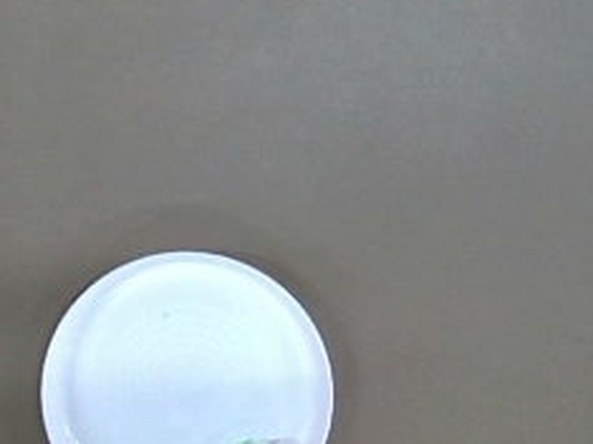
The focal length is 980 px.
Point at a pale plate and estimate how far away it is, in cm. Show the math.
Position in the image: (185, 356)
Endpoints: (41, 396), (331, 396)
Size in the image = 331 - 41 = 290 px
Physical size ≈ 18.4 cm
Distance = focal length · physical size / size in the image = 980 · 18.4 / 290 = 62.2 cm
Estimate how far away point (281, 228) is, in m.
0.624
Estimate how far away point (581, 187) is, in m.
0.620
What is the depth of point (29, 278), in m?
0.629
